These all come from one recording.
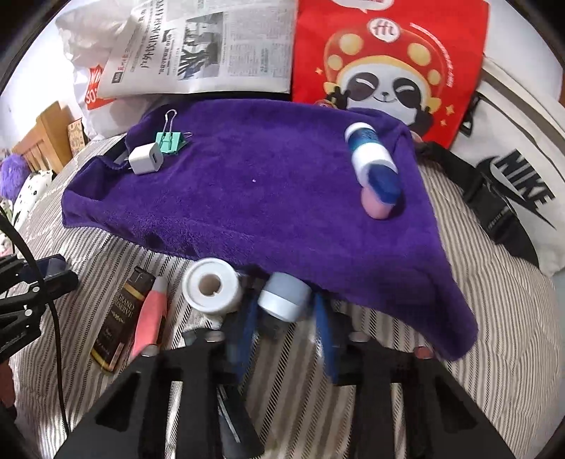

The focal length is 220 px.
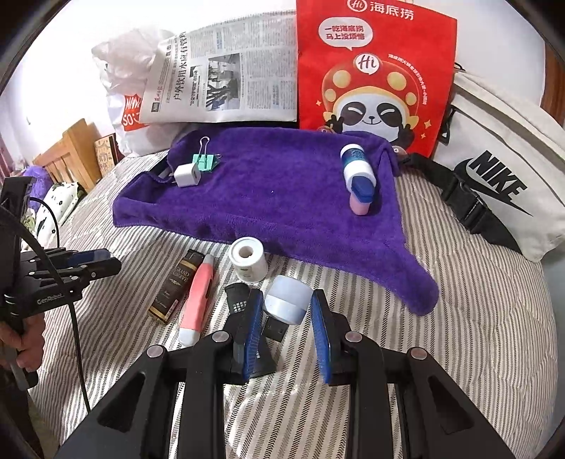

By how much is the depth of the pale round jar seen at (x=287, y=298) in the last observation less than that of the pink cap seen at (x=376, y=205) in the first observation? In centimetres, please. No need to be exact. 4 centimeters
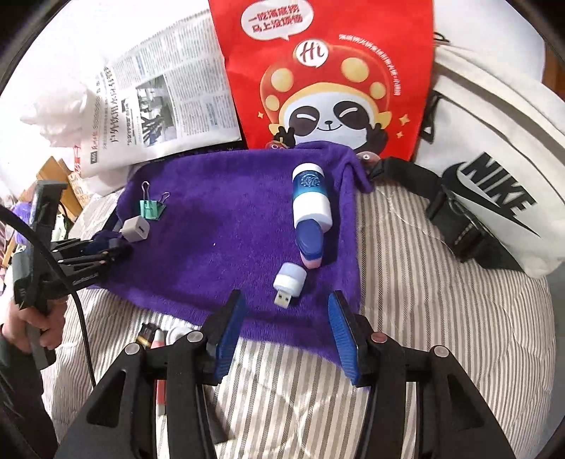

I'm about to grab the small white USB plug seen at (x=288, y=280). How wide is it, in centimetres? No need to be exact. approximately 2 centimeters
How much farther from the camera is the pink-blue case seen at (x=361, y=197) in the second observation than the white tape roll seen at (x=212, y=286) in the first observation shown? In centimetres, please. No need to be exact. 10 centimeters
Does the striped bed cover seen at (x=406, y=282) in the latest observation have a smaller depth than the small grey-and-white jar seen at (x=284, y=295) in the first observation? no
